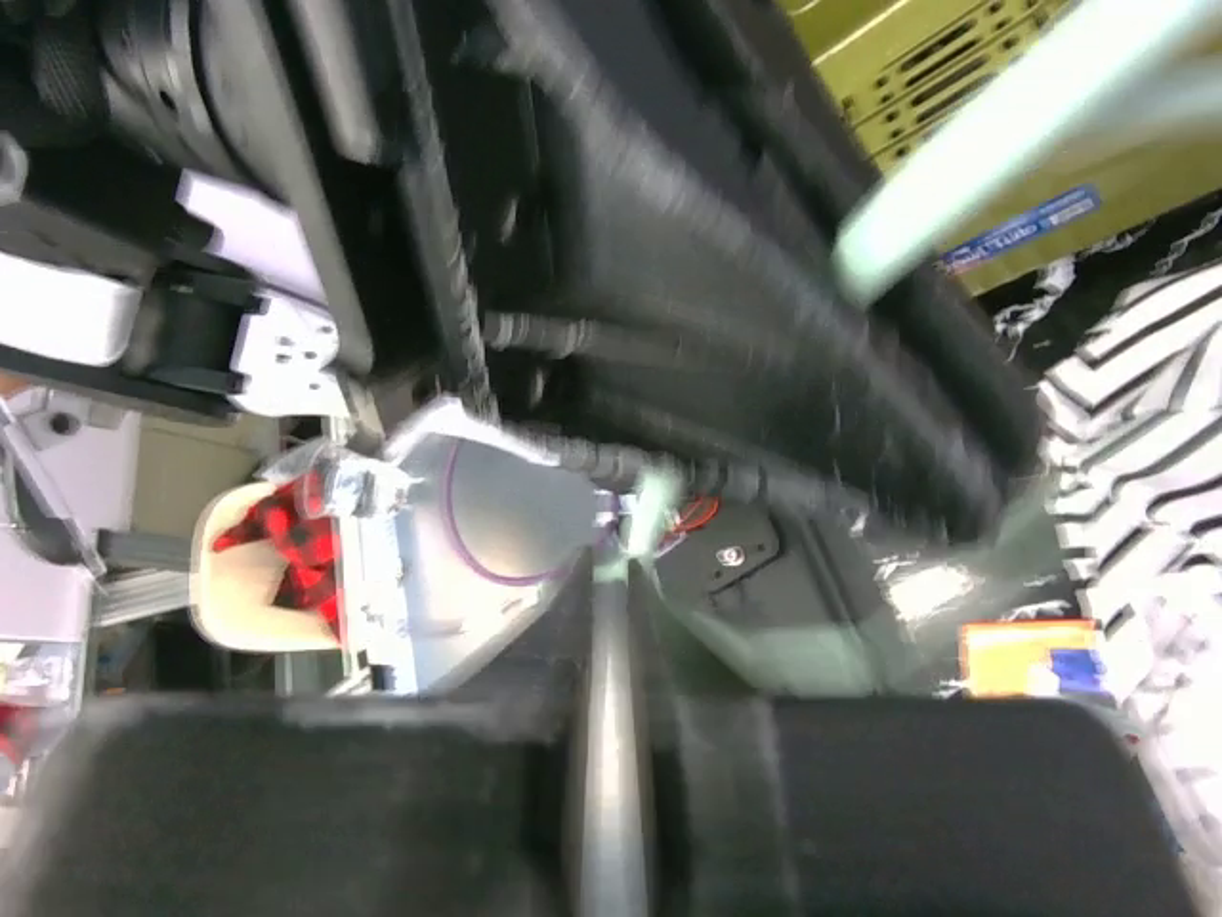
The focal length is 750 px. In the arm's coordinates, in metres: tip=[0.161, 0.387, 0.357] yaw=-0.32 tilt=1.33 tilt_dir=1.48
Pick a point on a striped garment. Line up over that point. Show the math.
Striped garment: pixel (1135, 400)
Going straight down, the gripper lands at: (1034, 667)
Gap right in the image ~ 0.066 m
Gap up in the image ~ 0.112 m
Image right, in the arm's axes = (cos(yaw), sin(yaw)) = (cos(-0.32), sin(-0.32)) = (0.949, -0.315)
Image up, in the arm's axes = (-sin(yaw), cos(yaw)) = (0.315, 0.949)
Move = gap right * image right + gap up * image up = 0.066 * (0.949, -0.315) + 0.112 * (0.315, 0.949) = (0.098, 0.085) m
Goal = tip + move = (0.161, 0.387) + (0.098, 0.085) = (0.259, 0.472) m
Length of the move = sqrt(0.098**2 + 0.085**2) = 0.130 m
Lined up before the move (within 0.02 m)? 0.130 >= 0.02, so no
